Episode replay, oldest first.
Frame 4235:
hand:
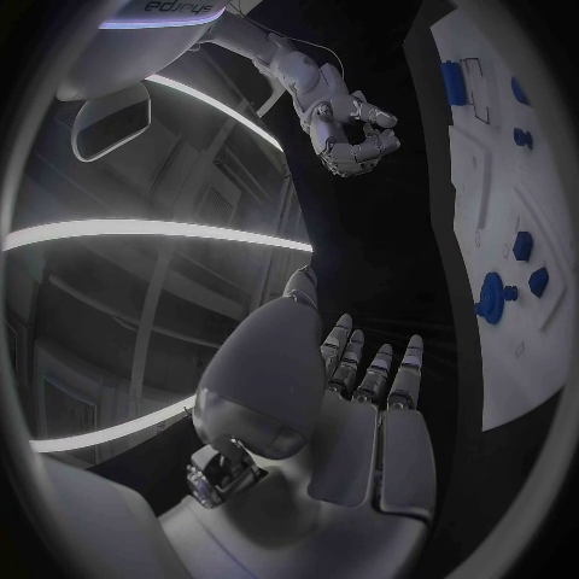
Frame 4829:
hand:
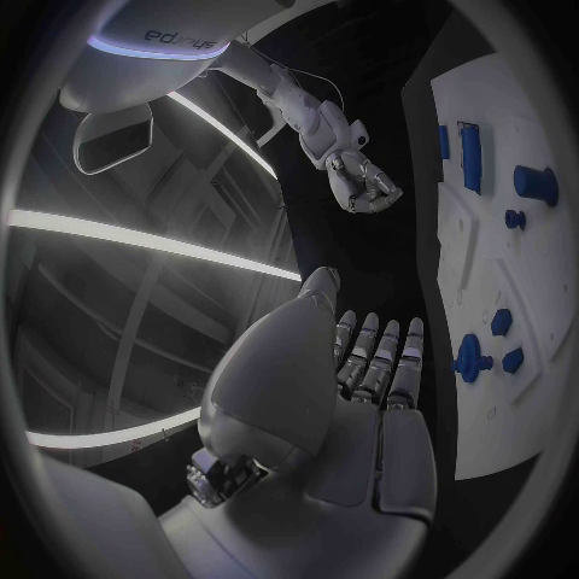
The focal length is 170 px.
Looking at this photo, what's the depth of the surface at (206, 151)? From where the picture was taken, the surface at (206, 151) is about 218.9 cm away.
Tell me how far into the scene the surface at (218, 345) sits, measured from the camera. From the viewpoint of this photo, the surface at (218, 345) is 295.6 cm away.
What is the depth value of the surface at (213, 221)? The scene depth at the surface at (213, 221) is 280.3 cm.
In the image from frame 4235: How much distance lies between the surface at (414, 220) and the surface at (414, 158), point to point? The vector from the surface at (414, 220) to the surface at (414, 158) has a length of 34.7 cm.
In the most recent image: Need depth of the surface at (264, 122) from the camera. The camera is separated from the surface at (264, 122) by 112.4 cm.
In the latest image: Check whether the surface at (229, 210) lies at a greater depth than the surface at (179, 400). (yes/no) yes
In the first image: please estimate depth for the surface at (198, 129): The surface at (198, 129) appears at a camera distance of 194.9 cm.
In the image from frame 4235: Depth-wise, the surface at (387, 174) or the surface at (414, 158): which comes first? Of the surface at (387, 174) and the surface at (414, 158), the shallower in depth is the surface at (414, 158).
